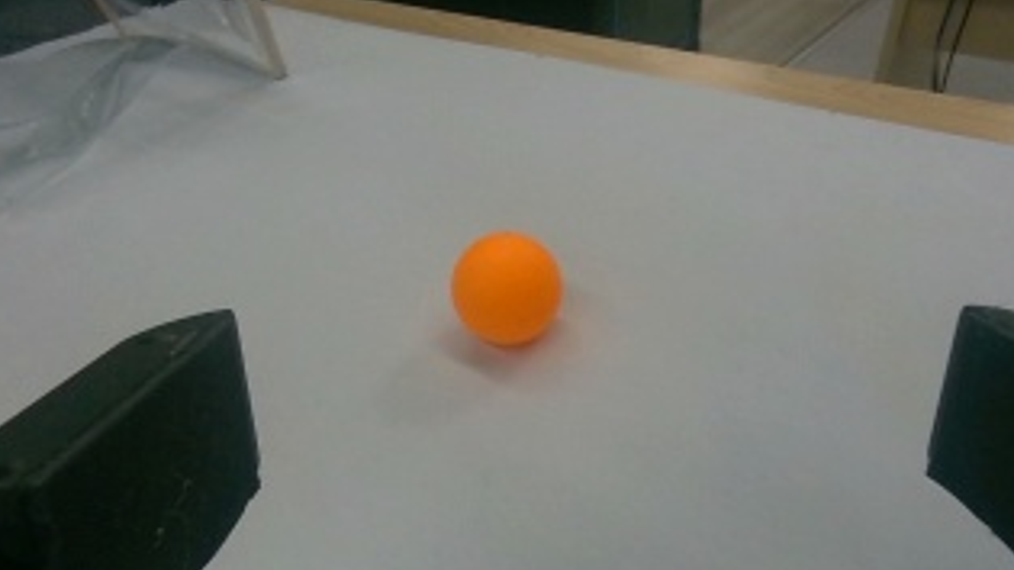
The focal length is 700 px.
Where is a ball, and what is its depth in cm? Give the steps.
Location: (507, 285)
Opposite edges: (507, 233), (507, 349)
Size in the image = 349 - 233 = 116 px
Actual size: about 4.1 cm
Distance from the camera = focal length * actual size / size in the image = 700 * 4.1 / 116 = 24.7 cm
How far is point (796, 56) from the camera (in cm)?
200.8
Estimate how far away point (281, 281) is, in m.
0.303
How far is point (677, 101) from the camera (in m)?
0.411
